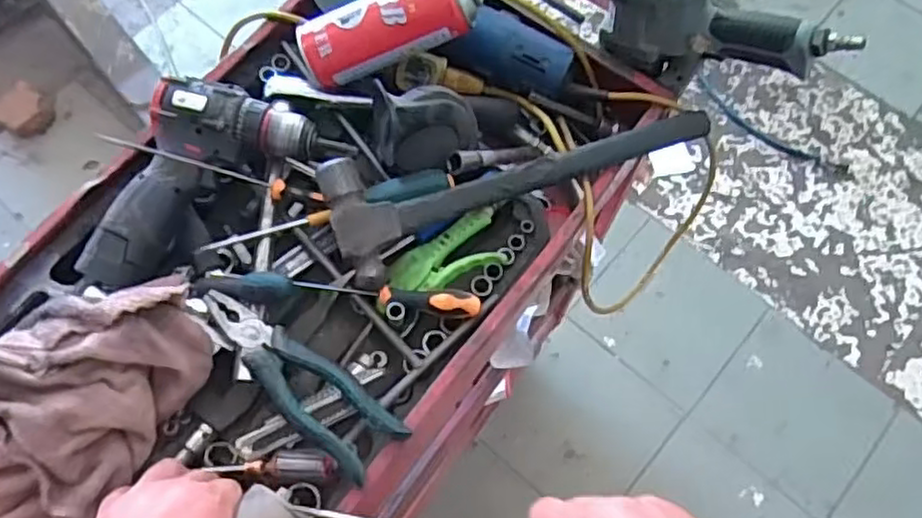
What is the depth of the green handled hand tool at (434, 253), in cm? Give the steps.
Edge pixels: (389, 284), (496, 205)
Physical size parallel to the image plane ≈ 11.8 cm
Size in pixels = √((496 - 389)² + (284 - 205)²) = 133 px
Focal length ≈ 710 px
Depth = focal length · physical size / size in pixels = 710 · 11.8 / 133 = 63.0 cm
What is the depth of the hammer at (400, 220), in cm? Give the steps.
Edge pixels: (354, 284), (710, 120)
Physical size parallel to the image plane ≈ 34.8 cm
Size in pixels = √((710 - 354)² + (284 - 120)²) = 392 px
Depth = focal length · physical size / size in pixels = 710 · 34.8 / 392 = 63.0 cm
